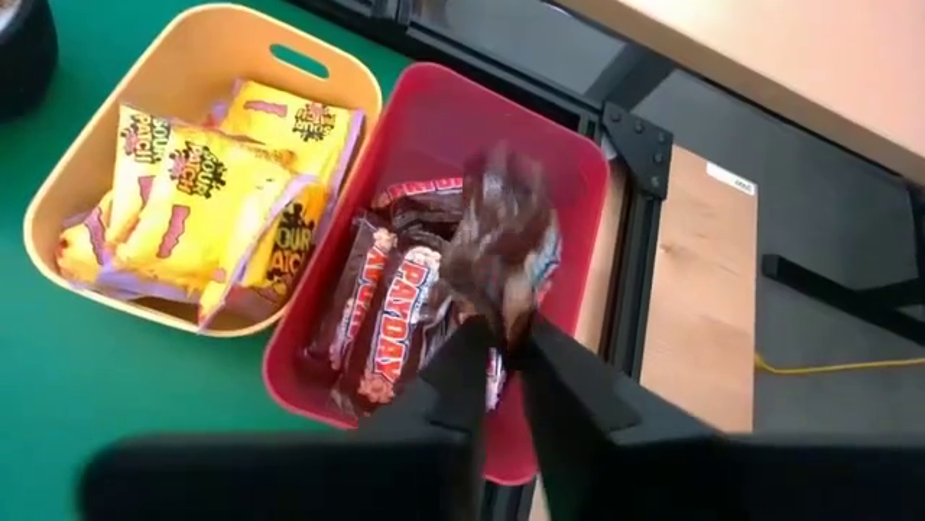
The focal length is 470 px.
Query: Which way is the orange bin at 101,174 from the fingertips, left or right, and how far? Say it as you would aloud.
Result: seventeen centimetres to the left
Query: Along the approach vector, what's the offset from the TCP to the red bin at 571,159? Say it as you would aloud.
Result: nineteen centimetres
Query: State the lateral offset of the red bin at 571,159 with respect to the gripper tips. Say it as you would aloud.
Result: six centimetres to the right
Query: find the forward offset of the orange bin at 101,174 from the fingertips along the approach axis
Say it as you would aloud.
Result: ten centimetres
